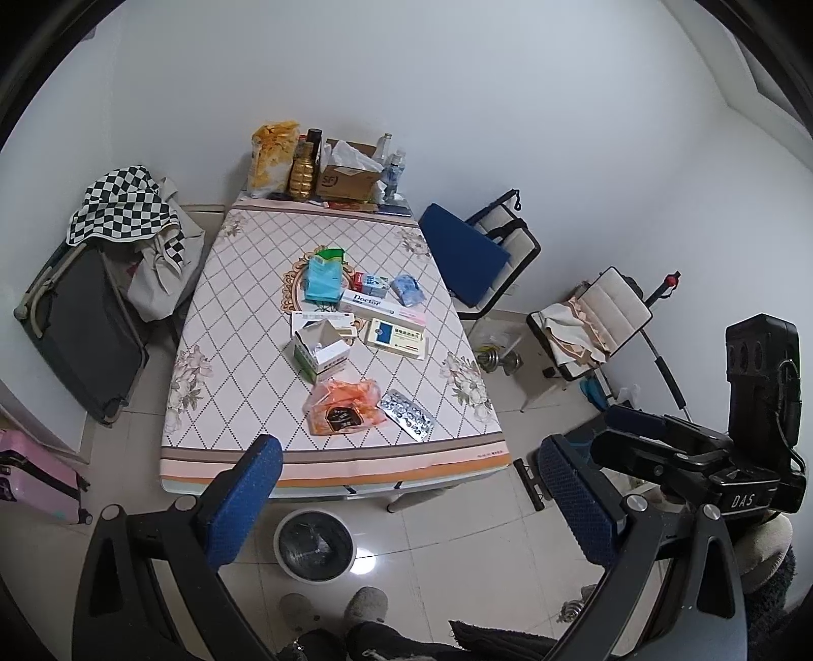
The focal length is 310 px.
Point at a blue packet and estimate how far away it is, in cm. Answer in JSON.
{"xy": [323, 277], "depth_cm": 70.9}
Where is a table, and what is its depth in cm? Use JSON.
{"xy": [214, 401], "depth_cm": 47.0}
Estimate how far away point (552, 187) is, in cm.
128.6
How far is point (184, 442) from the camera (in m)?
0.40
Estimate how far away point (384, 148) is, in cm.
101.9
